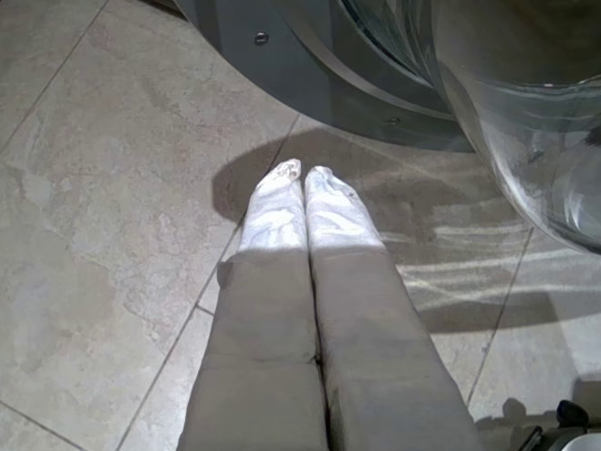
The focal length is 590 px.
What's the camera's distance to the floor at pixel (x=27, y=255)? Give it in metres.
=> About 0.778 metres.
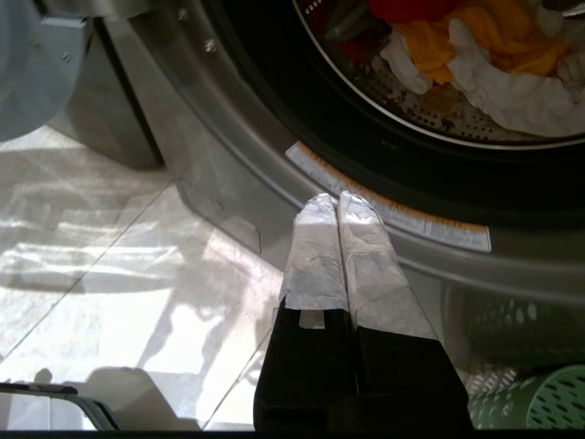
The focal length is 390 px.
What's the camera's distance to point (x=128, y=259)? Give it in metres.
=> About 0.760 metres.
